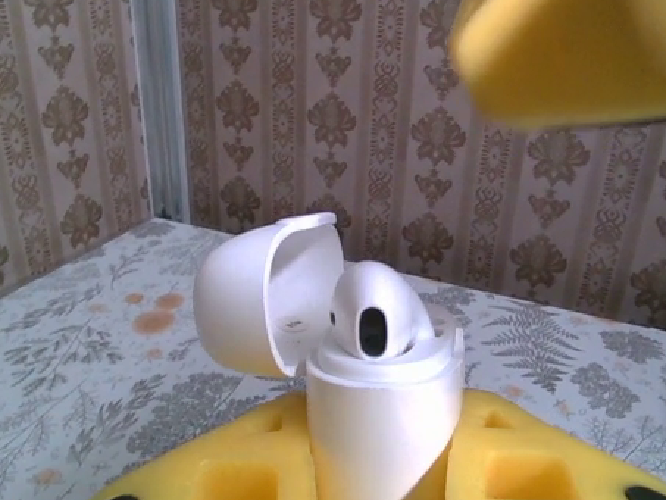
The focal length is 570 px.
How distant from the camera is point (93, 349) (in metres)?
0.553

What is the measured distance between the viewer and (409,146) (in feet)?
2.295

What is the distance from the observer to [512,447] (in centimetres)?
7.0

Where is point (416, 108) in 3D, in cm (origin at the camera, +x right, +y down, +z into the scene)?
(10.1, -17.1, 67.7)

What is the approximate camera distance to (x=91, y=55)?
70.8 cm

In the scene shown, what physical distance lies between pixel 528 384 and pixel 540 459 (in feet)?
1.586

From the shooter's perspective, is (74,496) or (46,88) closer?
(74,496)

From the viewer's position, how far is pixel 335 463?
73mm

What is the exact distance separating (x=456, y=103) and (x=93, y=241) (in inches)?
19.98

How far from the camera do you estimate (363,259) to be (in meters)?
0.794

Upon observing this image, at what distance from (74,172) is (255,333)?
0.734m

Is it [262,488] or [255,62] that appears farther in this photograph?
[255,62]

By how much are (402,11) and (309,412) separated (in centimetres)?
64.1

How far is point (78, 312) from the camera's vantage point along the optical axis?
0.609 metres

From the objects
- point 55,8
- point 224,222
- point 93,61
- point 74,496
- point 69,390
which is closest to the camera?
point 74,496

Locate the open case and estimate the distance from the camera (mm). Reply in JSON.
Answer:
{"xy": [382, 415], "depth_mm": 69}

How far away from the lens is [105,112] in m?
0.749

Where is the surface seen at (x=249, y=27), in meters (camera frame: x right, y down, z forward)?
(-0.108, -0.286, 0.728)
